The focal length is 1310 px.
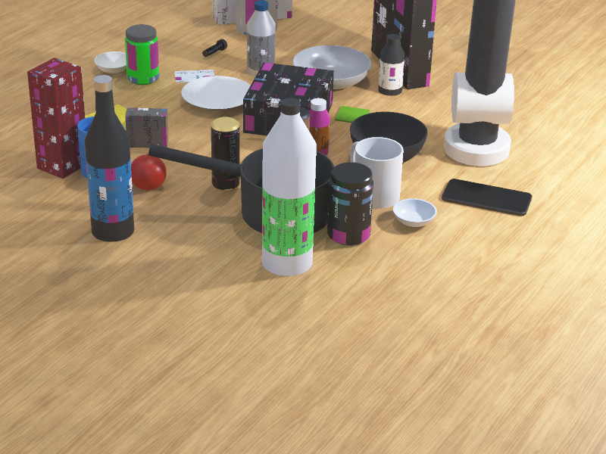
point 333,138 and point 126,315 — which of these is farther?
point 333,138

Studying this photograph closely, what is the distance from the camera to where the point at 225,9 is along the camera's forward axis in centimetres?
308.3

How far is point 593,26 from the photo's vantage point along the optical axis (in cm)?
314.0

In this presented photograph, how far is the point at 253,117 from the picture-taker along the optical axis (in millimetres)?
2638

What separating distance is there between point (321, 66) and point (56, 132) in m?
0.703

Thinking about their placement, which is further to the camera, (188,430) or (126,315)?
(126,315)

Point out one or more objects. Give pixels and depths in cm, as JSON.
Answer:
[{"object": "mug", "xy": [381, 167], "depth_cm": 238.5}, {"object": "jar", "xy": [142, 54], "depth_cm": 278.4}]

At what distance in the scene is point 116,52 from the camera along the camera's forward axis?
2.907 m

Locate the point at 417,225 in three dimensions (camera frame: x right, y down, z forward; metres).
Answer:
(0.205, -0.003, 2.360)

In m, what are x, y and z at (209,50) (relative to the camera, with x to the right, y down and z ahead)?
(-0.209, -0.396, 2.939)

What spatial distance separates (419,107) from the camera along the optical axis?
2.772 metres

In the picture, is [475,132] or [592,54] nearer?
[475,132]

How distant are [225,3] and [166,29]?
152 millimetres

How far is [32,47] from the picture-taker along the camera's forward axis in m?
2.974

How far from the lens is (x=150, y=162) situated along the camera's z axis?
7.982 ft

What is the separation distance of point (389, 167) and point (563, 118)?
54.0 cm

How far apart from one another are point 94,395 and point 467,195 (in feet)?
2.795

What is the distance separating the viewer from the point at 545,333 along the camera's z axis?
2.126 m
